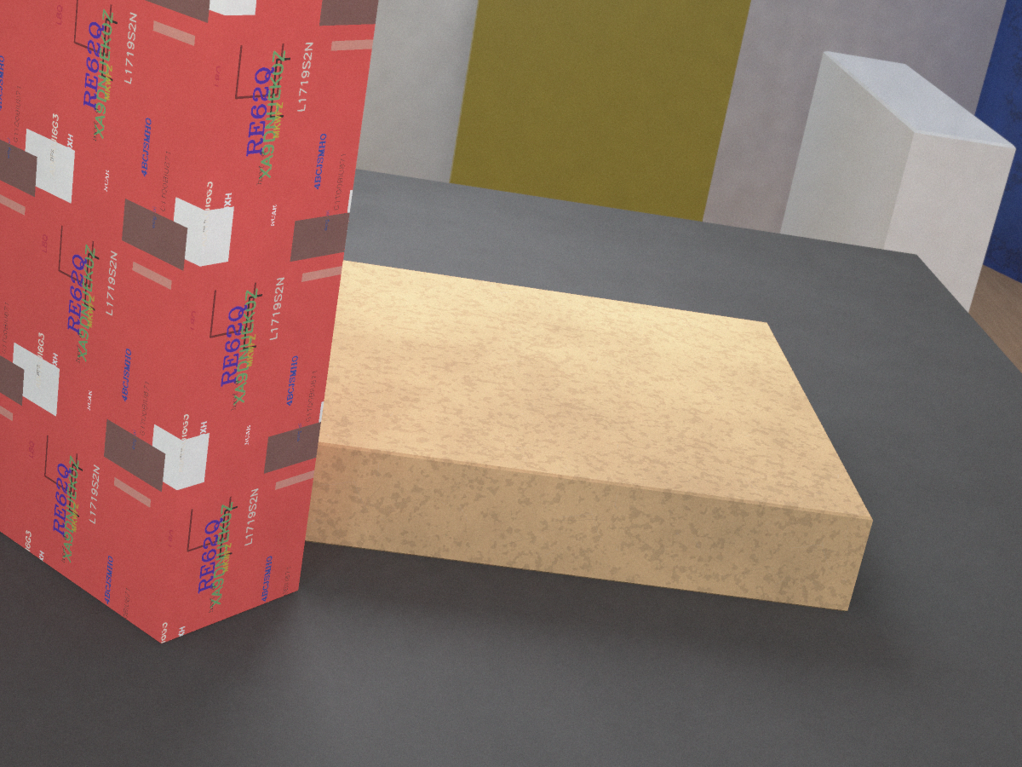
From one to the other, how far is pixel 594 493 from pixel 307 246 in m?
0.140

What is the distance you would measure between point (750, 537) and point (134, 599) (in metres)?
0.205

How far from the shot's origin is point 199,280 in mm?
432

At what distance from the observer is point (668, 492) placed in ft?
1.783

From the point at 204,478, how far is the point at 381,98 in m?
3.031

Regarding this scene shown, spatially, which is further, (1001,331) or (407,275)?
(1001,331)

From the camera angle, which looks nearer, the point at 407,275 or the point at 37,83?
the point at 37,83

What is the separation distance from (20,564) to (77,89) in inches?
5.90

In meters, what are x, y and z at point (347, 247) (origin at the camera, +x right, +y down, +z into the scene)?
(-0.085, -0.070, 0.844)

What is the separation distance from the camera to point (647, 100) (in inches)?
101.06

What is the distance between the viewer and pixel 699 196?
2.630m

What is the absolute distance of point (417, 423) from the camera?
559 millimetres

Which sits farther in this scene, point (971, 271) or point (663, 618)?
point (971, 271)

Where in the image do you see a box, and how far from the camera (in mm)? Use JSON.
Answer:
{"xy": [578, 441], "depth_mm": 568}

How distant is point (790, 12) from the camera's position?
3.863 meters

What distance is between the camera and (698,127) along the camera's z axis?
2.587m

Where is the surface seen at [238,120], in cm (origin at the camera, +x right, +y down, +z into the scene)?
(-7.0, -6.8, 42.2)

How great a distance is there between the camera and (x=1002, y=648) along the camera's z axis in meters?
0.559
